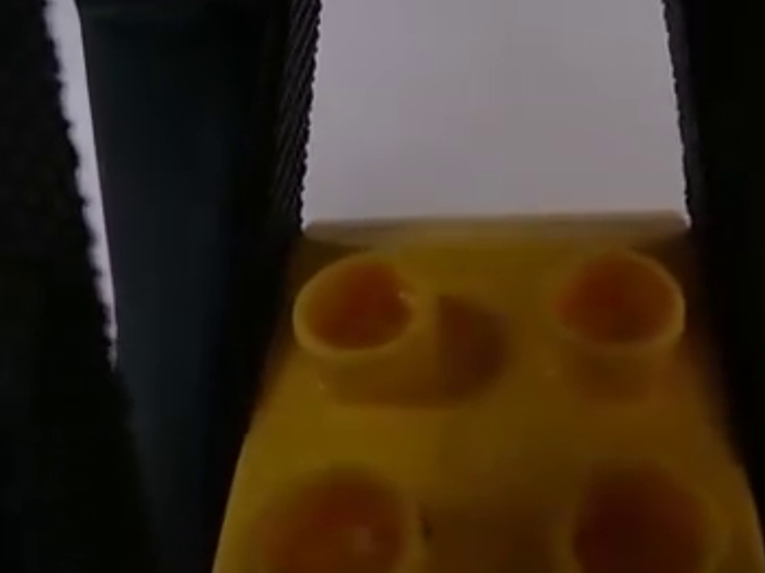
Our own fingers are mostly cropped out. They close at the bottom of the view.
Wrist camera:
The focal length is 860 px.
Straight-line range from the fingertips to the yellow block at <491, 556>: 4.8 cm.
